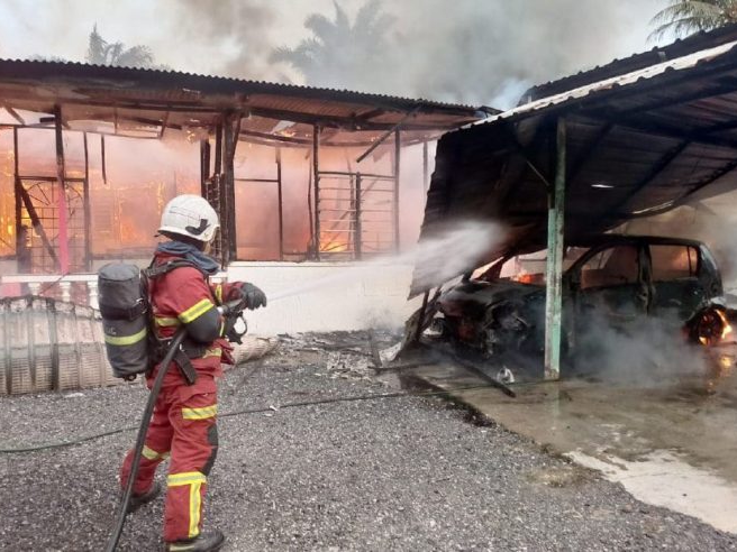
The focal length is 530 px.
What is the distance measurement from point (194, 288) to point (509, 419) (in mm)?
3288

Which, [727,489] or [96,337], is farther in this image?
[96,337]

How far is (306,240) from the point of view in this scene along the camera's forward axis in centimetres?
1533

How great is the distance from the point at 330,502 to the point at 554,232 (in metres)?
4.07

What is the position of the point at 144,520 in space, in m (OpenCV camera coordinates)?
(-1.29, 1.41, 3.08)

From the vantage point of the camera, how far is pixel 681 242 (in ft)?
25.1

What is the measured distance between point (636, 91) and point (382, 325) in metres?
6.48

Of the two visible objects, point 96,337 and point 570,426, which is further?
point 96,337

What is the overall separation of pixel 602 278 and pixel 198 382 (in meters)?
5.78

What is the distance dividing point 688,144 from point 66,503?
24.9 ft

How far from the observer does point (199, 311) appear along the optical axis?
275 centimetres

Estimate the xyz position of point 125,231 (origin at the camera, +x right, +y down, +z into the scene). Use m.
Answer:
(-7.50, -1.37, 16.43)

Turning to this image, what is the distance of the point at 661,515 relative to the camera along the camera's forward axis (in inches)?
122

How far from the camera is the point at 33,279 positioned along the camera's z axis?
27.4 feet

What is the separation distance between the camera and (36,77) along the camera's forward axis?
7.78 metres

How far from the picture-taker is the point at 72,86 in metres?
8.05

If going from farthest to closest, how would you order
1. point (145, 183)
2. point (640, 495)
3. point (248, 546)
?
point (145, 183) > point (640, 495) > point (248, 546)

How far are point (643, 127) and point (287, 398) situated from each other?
5066 millimetres

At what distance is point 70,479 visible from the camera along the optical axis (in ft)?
11.8

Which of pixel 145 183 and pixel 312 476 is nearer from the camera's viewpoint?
pixel 312 476

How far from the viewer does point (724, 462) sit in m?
3.85

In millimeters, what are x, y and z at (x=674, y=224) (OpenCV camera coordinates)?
(6709, -1121, 11642)

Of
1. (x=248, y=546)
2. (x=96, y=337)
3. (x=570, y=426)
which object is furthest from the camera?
(x=96, y=337)
